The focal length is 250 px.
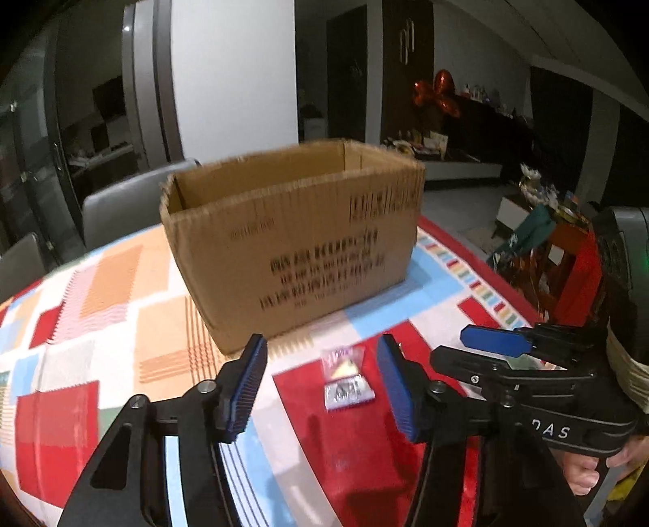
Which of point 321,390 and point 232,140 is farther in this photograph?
point 232,140

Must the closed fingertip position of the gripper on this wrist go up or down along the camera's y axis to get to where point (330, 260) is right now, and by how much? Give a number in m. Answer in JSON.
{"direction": "up", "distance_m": 0.048}

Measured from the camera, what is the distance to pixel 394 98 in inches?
74.41

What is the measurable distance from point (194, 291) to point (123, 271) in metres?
0.307

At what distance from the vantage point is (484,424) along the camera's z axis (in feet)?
0.200

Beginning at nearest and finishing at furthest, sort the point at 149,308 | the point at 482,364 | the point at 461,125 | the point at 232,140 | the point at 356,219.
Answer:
1. the point at 482,364
2. the point at 356,219
3. the point at 149,308
4. the point at 232,140
5. the point at 461,125

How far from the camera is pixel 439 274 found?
12.75 inches

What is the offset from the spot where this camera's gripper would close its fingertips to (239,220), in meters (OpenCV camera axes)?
(-0.055, -0.071, 0.026)

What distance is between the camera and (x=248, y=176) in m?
0.275

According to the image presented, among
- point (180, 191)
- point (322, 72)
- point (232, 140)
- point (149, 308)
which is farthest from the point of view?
point (322, 72)

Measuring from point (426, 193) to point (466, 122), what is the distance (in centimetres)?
115.1

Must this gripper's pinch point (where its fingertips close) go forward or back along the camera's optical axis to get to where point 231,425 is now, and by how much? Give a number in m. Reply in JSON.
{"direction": "back", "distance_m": 0.064}

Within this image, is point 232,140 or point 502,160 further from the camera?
point 502,160

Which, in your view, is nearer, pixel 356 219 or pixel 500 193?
pixel 356 219

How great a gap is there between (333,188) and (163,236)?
0.397 m

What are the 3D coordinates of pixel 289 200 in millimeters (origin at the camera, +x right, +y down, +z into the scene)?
(-23, -51, 165)

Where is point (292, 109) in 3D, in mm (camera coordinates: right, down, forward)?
(-149, -843, 1059)

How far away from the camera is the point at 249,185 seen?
28.2 centimetres

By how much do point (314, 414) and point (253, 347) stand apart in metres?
0.124

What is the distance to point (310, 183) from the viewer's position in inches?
6.56

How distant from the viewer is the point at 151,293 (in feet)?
0.988

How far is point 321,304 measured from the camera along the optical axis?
251 millimetres

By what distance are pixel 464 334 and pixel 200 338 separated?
0.260 meters

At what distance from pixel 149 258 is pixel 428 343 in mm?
449

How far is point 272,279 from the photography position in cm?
20.1

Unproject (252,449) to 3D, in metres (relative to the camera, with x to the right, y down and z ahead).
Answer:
(-0.058, 0.145, 0.164)

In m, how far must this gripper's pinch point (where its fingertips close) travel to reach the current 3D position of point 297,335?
0.130
